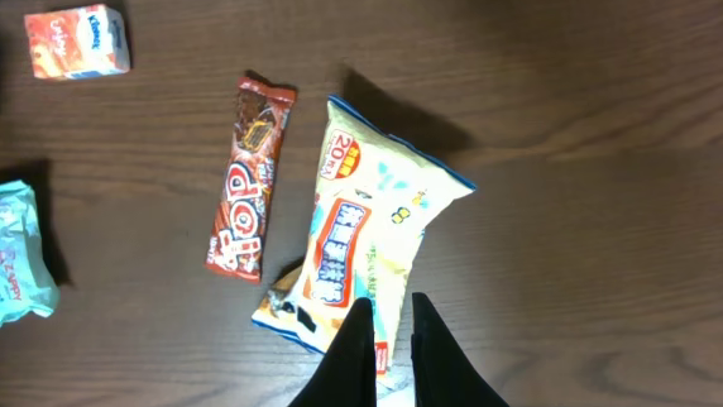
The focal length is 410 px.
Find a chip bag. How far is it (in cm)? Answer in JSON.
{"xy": [388, 187], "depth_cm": 31.6}
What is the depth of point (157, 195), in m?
0.379
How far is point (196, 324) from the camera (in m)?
0.381
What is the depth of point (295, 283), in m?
0.345
